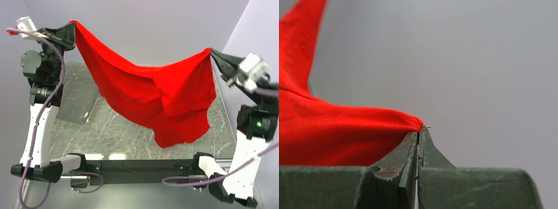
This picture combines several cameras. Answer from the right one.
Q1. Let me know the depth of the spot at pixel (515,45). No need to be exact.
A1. Roughly 608 mm from the viewpoint.

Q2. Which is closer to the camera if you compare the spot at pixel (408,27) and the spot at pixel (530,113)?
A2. the spot at pixel (530,113)

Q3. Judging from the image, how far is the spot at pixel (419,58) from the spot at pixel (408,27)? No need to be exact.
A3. Looks like 130 mm.

